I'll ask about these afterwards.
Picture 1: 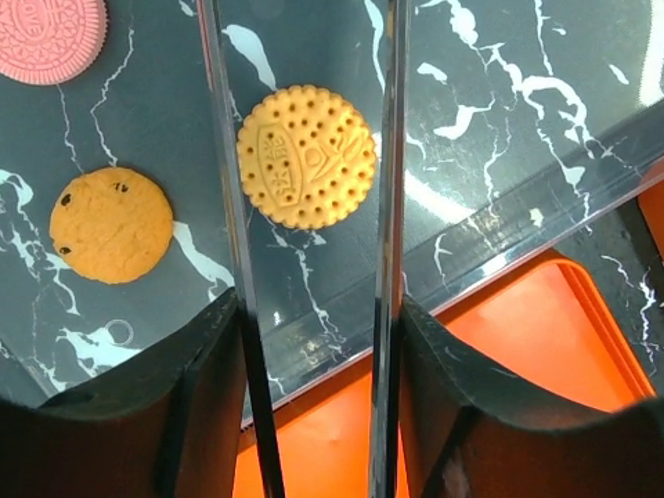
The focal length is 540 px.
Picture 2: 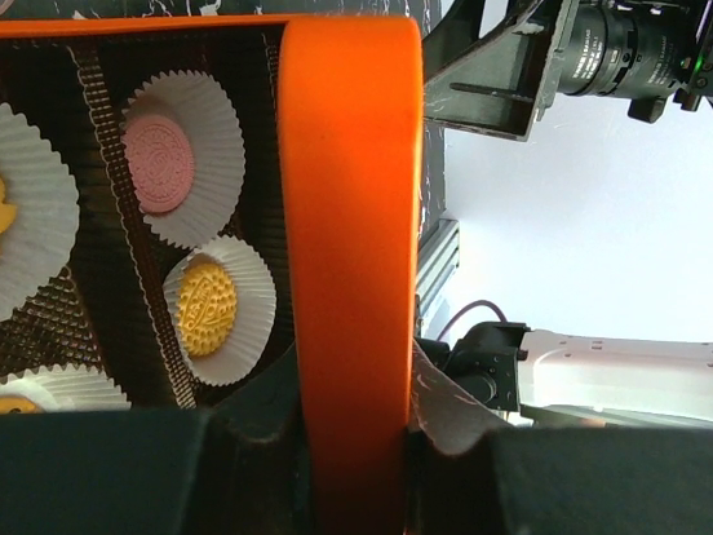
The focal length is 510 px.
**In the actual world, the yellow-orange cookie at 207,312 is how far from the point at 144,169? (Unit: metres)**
0.080 metres

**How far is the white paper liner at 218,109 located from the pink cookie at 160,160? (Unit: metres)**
0.037 metres

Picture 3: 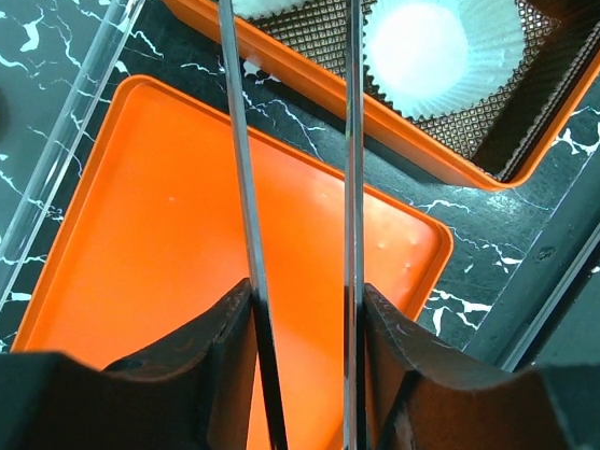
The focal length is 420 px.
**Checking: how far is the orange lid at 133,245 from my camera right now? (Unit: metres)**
0.244 metres

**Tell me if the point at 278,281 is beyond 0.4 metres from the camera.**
No

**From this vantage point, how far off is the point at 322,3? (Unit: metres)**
0.221 metres

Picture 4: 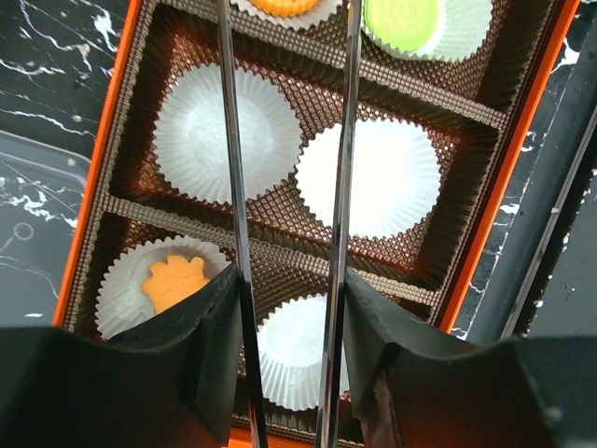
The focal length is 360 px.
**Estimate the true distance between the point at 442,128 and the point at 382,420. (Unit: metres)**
0.192 metres

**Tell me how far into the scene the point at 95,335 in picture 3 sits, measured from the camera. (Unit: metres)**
0.252 metres

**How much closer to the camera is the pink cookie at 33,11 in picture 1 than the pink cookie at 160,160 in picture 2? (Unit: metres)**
0.060 metres

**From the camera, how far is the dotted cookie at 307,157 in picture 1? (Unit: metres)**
0.180 metres

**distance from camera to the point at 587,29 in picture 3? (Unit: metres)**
0.191 metres

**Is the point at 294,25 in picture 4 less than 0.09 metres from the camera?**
No

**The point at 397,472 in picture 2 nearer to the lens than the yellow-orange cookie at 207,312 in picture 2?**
Yes

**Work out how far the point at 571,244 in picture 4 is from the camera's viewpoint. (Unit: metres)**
0.258 metres

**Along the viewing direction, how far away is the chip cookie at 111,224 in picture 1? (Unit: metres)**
0.189 metres

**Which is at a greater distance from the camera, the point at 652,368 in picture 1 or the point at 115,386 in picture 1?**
The point at 652,368 in picture 1

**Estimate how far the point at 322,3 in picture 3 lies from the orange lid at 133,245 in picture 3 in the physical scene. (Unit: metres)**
0.168 metres

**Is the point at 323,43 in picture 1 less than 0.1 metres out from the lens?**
No

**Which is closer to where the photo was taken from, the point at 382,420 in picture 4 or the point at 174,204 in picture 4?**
The point at 382,420 in picture 4

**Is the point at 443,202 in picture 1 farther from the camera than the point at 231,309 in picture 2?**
No

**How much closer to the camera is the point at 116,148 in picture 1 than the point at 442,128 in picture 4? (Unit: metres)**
0.031 metres

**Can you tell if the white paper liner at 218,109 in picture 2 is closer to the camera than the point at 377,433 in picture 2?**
No

